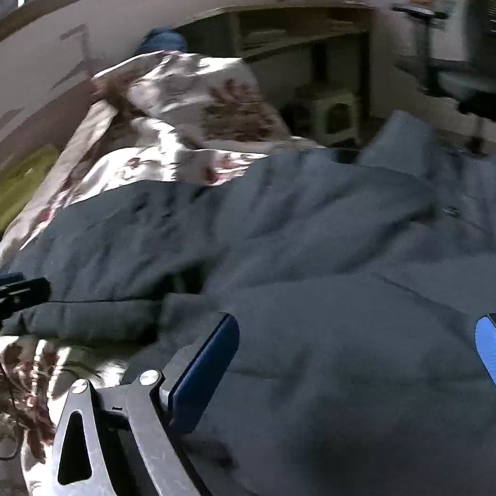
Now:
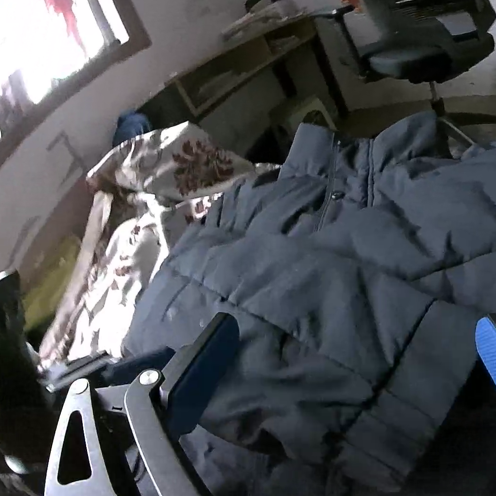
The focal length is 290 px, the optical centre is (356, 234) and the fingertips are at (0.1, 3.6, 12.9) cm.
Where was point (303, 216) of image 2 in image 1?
[416, 224]
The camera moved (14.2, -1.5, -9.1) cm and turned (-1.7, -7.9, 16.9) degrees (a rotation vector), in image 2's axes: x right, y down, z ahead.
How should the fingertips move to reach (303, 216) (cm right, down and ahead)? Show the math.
Match in image 1: (416, 224)
Lens distortion: small
Corrected for the turn = (416, 224) rotated by (1.7, 7.9, -16.9) degrees = (452, 191)
Disparity in x = 452 - 303 = 149 px
Pixels from centre = 452 - 356 = 96 px
Depth = (focal length * move right - pixels from centre * move ahead) / disparity = (290 * 14.2 - 96 * (-9.1)) / 149 = (4118 - (-873.6)) / 149 = 4991.6 / 149 = 33.5 cm
Right of the camera = (x - centre x) * depth / focal length = (303 - 356) * 33.5 / 290 = -6.1 cm
Down from the camera = (y - centre y) * depth / focal length = (216 - 234) * 33.5 / 290 = -2.1 cm
From the fingertips = (right, down, depth) - fingertips = (-6.1, -2.1, 33.5) - (0.1, 3.6, 12.9) = (-6.2, -5.7, 20.6) cm
Between the fingers? no
